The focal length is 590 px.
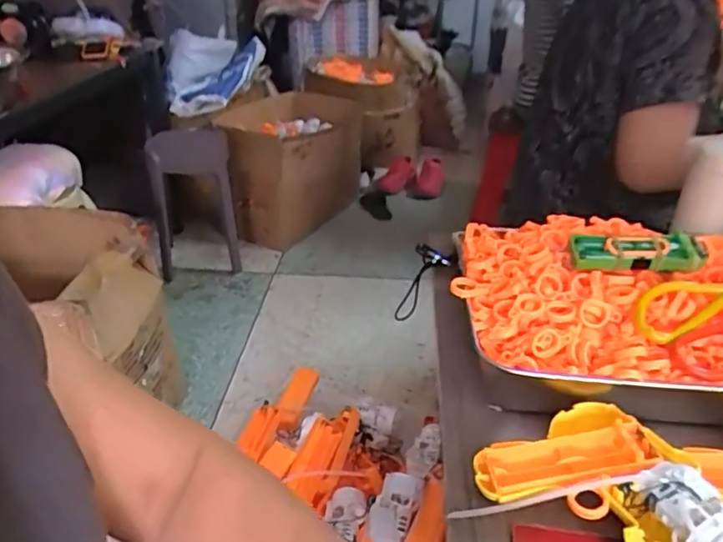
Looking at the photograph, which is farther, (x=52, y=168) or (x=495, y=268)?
(x=52, y=168)

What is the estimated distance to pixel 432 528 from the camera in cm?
56.8

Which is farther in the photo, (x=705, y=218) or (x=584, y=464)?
(x=705, y=218)

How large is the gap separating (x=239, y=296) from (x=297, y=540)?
153.3 centimetres

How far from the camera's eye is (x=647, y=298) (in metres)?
0.474

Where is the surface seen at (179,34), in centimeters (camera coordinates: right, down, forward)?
(-51.9, -67.7, 169.8)

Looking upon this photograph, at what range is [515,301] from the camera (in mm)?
484

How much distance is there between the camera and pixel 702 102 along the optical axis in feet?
3.106

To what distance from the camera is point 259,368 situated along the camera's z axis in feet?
5.124

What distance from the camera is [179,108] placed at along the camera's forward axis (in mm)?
1765

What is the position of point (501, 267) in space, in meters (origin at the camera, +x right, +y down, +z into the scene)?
(0.124, -0.003, 0.527)

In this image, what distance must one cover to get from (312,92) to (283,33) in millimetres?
261

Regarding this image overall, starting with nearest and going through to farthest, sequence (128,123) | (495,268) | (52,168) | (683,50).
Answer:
1. (495,268)
2. (683,50)
3. (52,168)
4. (128,123)

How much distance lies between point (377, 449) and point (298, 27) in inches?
69.72

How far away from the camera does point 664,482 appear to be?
365mm

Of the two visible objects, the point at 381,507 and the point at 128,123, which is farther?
the point at 128,123

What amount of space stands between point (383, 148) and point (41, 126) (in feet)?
3.991

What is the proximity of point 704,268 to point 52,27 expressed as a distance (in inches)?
65.76

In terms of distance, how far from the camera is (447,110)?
2299 mm

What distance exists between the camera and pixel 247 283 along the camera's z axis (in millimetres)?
1817

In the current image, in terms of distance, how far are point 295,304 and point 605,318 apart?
1.324 meters

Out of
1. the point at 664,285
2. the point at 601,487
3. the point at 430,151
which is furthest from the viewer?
the point at 430,151

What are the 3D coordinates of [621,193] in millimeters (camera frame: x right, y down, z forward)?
(456, -137, 1041)
